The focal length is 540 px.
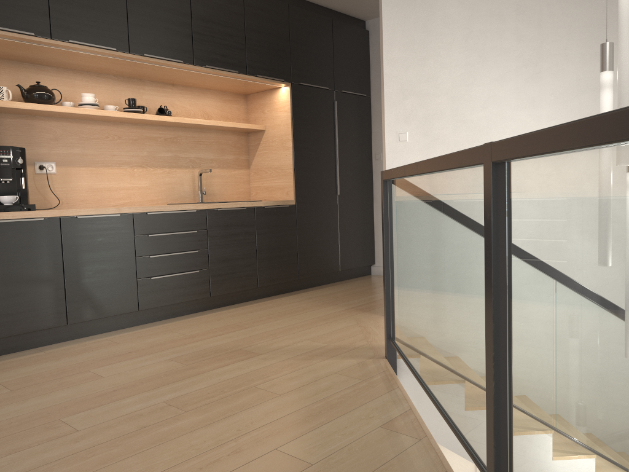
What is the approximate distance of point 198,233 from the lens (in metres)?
4.19

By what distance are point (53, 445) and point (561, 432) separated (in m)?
1.77

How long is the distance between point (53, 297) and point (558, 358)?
3152 millimetres

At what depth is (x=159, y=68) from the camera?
161 inches

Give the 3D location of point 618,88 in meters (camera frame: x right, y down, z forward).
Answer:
(1.42, -0.69, 2.55)

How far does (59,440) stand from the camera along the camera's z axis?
205 cm

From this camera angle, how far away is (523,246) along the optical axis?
1203 mm

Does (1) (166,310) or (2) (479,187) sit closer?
(2) (479,187)

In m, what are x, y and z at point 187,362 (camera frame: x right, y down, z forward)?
(-0.69, 0.69, 2.97)

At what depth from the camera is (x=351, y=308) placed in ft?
13.8

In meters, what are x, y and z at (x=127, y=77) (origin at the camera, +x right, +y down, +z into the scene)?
(-1.49, -1.27, 4.35)

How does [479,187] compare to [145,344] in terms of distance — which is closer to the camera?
[479,187]

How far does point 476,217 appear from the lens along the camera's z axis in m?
1.50

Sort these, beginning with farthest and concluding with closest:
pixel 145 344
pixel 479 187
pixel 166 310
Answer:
pixel 166 310 > pixel 145 344 > pixel 479 187

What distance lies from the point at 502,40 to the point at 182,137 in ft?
8.82

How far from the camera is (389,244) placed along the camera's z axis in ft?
9.41

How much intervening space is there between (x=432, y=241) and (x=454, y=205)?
1.00 ft

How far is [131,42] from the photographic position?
3748 millimetres

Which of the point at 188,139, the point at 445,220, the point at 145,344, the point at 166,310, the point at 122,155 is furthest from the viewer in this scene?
the point at 188,139

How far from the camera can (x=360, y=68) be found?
5638mm

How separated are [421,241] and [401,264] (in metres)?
0.43

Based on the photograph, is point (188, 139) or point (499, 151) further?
point (188, 139)

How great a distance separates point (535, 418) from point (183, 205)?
332cm
